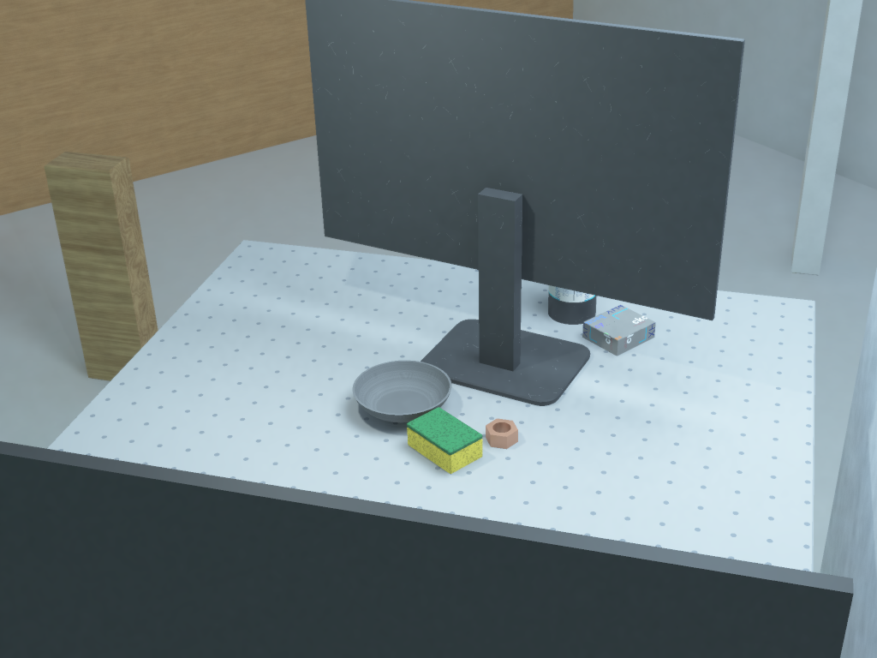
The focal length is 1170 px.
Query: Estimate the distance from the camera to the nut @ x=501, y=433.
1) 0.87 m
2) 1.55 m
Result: 2) 1.55 m
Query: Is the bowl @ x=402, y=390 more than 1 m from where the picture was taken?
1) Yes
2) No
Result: 1) Yes
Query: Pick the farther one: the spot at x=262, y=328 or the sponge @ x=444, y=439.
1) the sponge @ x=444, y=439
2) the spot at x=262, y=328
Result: 2) the spot at x=262, y=328
